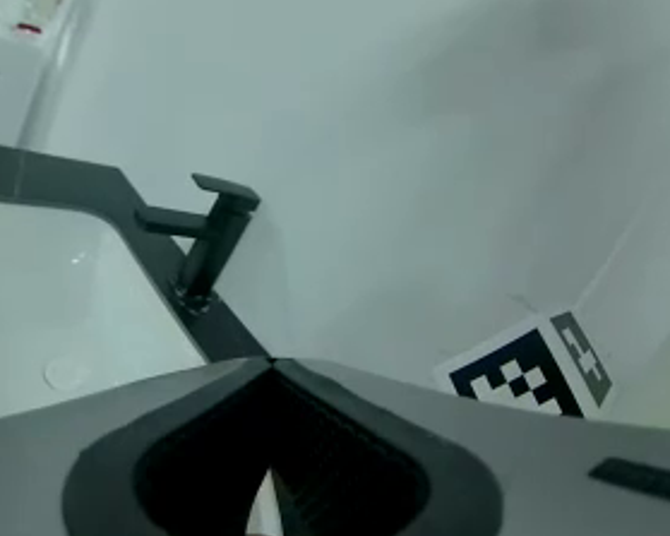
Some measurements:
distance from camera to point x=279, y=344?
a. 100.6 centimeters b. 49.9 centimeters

b

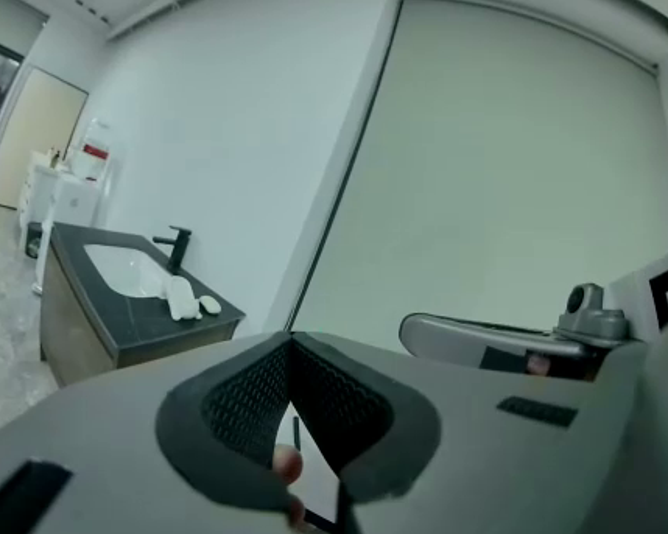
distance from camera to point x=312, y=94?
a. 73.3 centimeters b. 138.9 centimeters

a

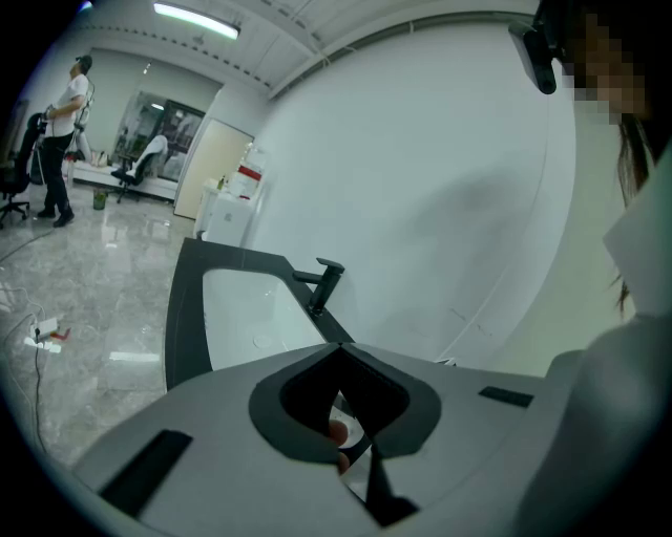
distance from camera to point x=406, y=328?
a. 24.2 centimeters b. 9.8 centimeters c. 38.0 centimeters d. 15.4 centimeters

c

